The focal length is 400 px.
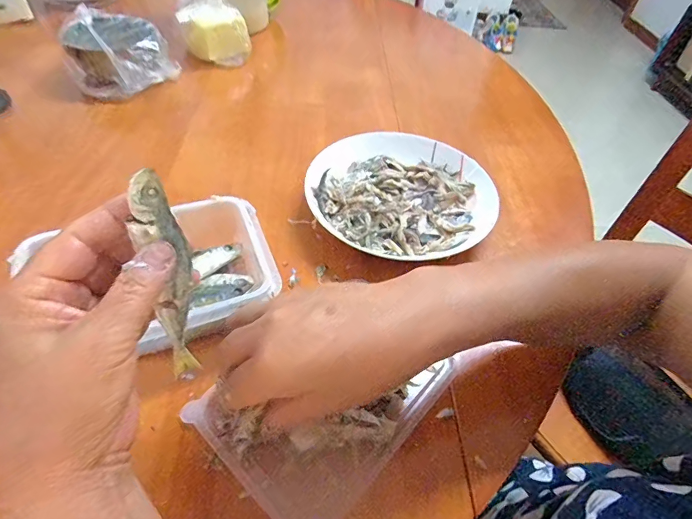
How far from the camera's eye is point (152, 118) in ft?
1.881

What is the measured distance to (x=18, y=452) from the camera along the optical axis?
0.170m

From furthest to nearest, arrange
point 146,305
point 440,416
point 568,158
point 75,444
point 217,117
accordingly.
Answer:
point 217,117 > point 568,158 > point 440,416 > point 146,305 > point 75,444

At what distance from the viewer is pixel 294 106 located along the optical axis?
0.602 meters

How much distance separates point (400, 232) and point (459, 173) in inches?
5.24

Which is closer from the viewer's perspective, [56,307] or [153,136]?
[56,307]

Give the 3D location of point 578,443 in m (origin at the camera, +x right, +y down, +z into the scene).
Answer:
(0.354, 0.279, 0.588)

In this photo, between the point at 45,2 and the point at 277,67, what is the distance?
0.483m

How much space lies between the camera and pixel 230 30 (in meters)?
0.635

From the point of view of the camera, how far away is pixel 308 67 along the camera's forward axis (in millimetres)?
684

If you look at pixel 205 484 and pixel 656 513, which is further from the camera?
pixel 205 484

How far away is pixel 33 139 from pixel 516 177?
2.034 feet

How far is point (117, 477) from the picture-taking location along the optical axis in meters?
0.200

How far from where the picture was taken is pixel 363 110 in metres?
0.596

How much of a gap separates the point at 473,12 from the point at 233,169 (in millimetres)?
2411

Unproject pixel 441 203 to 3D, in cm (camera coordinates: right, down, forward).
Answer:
(10.6, -6.2, 43.8)

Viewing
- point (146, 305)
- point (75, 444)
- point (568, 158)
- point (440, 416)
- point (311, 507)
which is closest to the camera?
point (75, 444)

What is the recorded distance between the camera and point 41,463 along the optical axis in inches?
6.80

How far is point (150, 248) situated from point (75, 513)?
0.121 metres

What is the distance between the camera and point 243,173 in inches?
19.77

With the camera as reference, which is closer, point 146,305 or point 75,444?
point 75,444

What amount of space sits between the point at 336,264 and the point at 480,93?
1.409 ft

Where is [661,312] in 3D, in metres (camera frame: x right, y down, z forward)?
(0.229, 0.038, 0.277)
